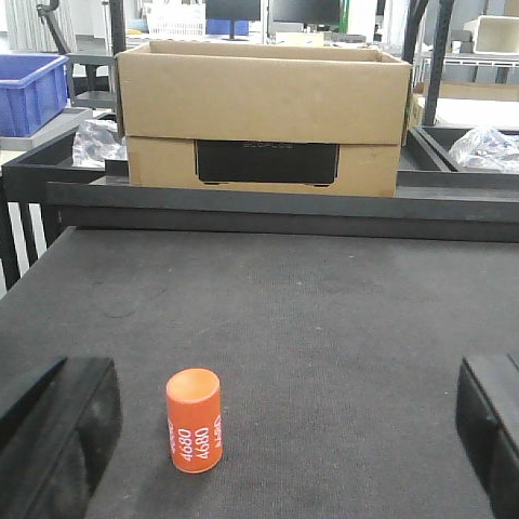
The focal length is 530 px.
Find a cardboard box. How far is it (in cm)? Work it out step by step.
Pixel: (262, 107)
Edges: (122, 111), (406, 124)
Size in the image = √((406 − 122)² + (124 − 111)²) = 284 px
Physical size ≈ 45.2 cm
Depth = focal length × physical size ÷ size in the image = 530 × 45.2 ÷ 284 = 84.4 cm
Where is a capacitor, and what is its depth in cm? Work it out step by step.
Pixel: (194, 421)
Edges: (191, 368), (198, 472)
Size in the image = √((198 − 191)² + (472 − 368)²) = 104 px
Physical size ≈ 8.6 cm
Depth = focal length × physical size ÷ size in the image = 530 × 8.6 ÷ 104 = 43.8 cm
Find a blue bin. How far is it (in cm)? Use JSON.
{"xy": [4, 93], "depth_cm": 134.0}
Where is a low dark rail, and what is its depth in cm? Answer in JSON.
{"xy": [330, 211], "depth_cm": 89.2}
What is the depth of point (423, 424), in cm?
52.3
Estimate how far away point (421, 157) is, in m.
1.549
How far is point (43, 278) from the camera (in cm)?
76.2
